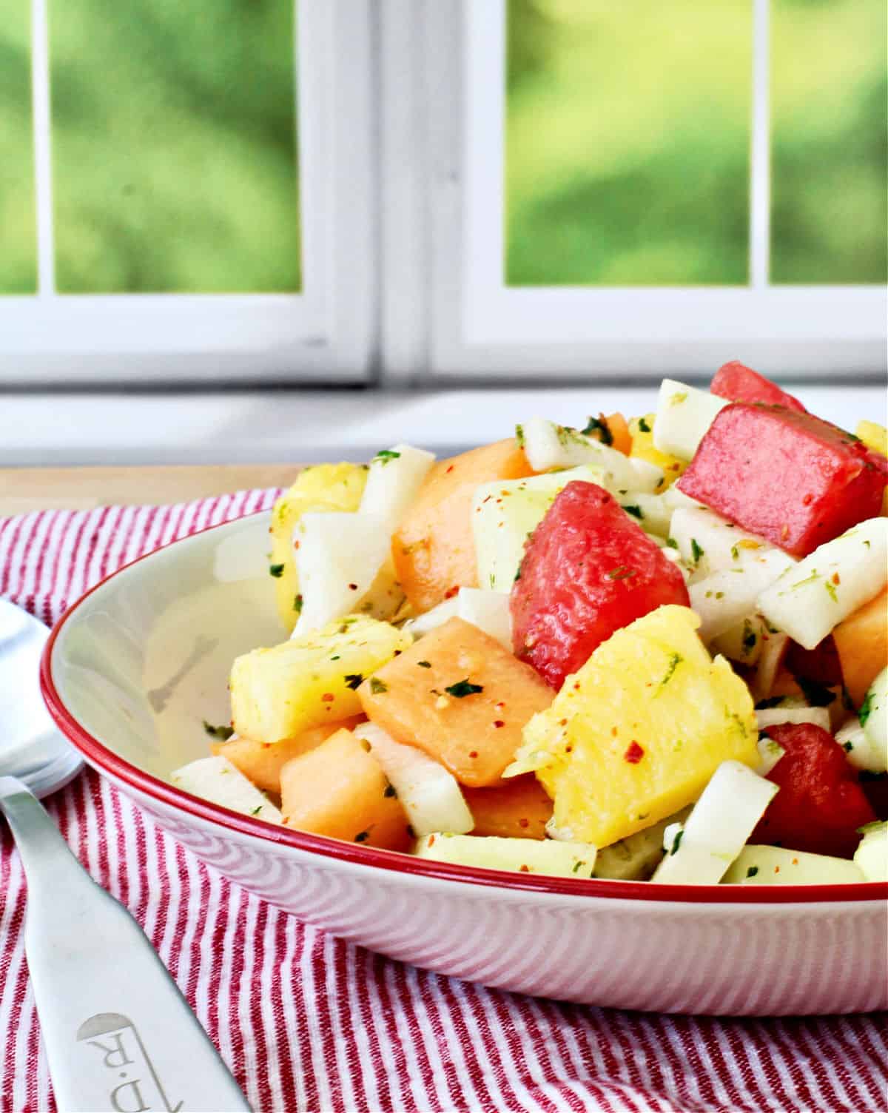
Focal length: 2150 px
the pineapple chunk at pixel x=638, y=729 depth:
30.1 cm
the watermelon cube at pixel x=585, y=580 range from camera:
32.8 cm
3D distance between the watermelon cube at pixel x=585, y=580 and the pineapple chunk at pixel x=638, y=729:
3.4 cm
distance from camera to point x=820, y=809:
31.0 cm
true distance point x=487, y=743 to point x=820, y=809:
4.9 cm
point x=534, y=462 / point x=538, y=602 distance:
5.6 cm
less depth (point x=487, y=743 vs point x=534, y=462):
point x=487, y=743
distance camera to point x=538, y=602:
33.1 cm
